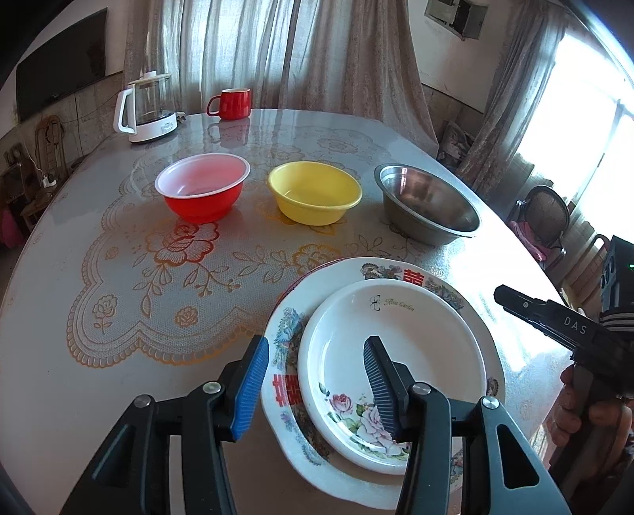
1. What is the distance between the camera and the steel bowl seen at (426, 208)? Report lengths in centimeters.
34.7 centimeters
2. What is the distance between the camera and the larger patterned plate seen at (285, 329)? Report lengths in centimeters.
15.9 centimeters
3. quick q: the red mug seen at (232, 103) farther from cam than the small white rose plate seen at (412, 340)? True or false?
True
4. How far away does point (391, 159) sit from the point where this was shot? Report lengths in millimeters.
496 millimeters
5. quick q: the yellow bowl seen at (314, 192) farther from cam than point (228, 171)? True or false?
True
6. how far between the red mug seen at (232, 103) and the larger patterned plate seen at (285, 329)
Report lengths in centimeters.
62.7 centimeters
